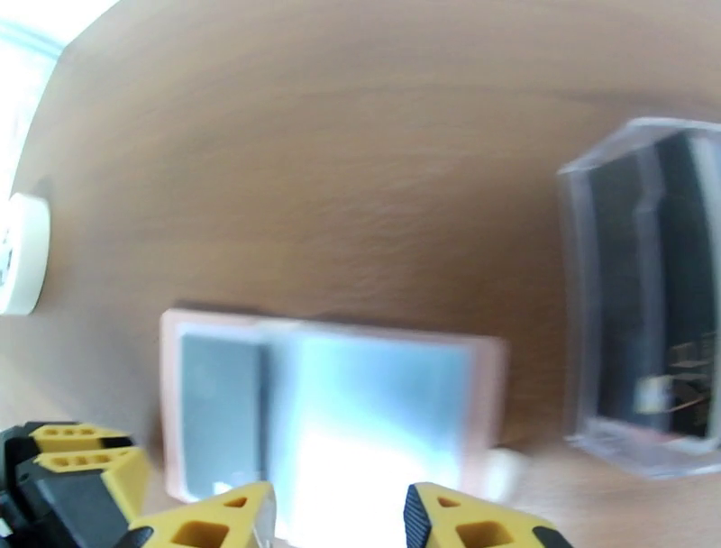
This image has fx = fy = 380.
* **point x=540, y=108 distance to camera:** 128 millimeters.
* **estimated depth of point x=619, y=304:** 115 millimeters.
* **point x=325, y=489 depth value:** 147 millimeters.
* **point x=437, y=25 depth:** 144 millimeters.
